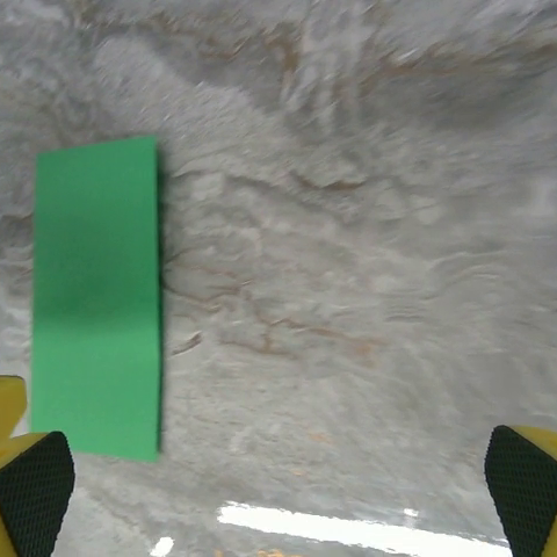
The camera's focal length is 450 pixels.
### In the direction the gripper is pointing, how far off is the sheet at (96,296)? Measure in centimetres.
19.4cm

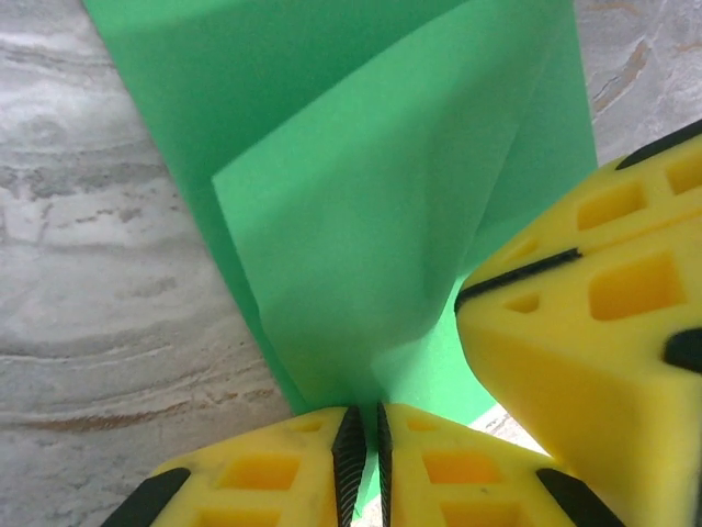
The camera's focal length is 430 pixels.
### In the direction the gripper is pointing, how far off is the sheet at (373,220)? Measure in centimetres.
1.0cm

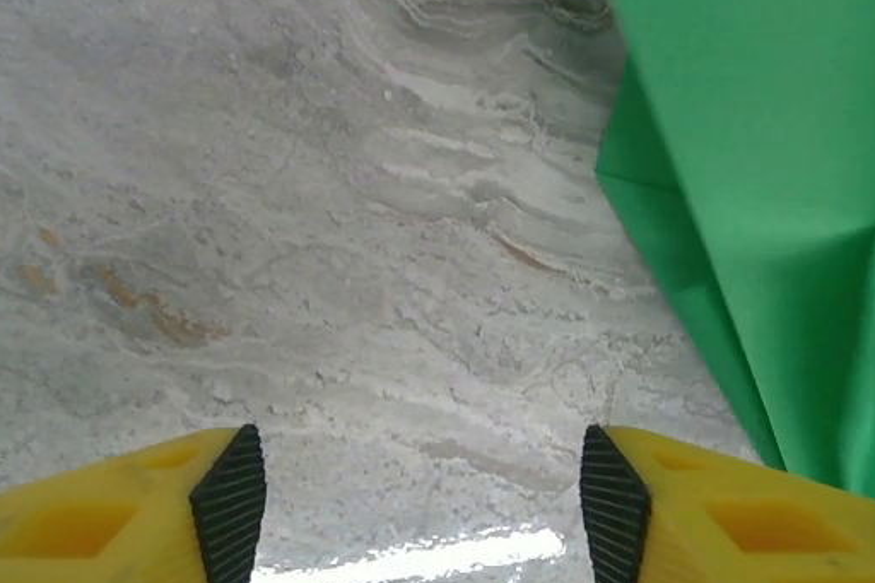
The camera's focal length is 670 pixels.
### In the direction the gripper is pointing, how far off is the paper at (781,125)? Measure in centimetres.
8.6cm

